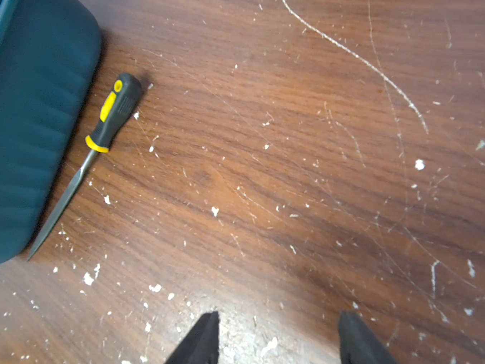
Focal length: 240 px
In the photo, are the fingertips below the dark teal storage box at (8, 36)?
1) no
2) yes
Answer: 2
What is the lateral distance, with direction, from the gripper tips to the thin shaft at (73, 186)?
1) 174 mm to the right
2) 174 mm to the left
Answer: 2
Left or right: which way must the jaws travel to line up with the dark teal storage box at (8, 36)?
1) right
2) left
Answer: 2
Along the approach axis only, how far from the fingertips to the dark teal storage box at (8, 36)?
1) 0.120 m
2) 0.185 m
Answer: 1
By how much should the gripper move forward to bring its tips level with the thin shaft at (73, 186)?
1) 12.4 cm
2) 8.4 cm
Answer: 1
